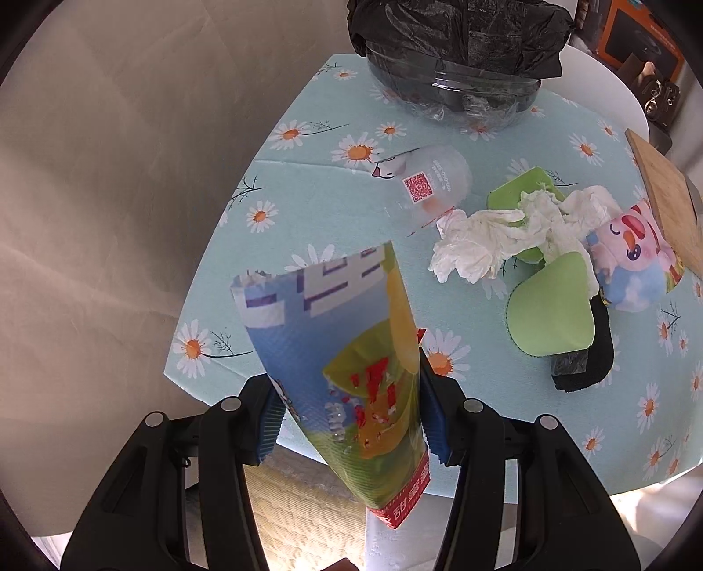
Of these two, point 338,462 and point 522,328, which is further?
point 522,328

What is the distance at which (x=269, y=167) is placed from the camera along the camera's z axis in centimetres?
30.2

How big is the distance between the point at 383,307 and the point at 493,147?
1.007ft

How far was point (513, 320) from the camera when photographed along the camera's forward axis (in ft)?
0.638

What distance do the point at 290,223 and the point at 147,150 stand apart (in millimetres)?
313

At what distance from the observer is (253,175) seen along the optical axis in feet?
0.994

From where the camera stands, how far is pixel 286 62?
537mm

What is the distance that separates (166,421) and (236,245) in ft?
0.789

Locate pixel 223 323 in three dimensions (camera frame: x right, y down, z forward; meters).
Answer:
(-0.129, 0.039, 0.253)

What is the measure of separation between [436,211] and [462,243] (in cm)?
3.5

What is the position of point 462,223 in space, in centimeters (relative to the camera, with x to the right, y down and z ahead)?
(9.0, -5.0, 20.4)

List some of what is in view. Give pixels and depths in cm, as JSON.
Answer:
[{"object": "snack packet", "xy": [347, 352], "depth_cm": 5.9}]

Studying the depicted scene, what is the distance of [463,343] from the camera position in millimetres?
211

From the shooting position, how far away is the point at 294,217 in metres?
0.273

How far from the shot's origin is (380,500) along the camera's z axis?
0.243 ft

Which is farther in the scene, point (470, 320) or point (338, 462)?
point (470, 320)

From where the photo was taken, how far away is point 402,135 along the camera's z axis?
11.20 inches

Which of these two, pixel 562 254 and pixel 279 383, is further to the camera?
pixel 562 254
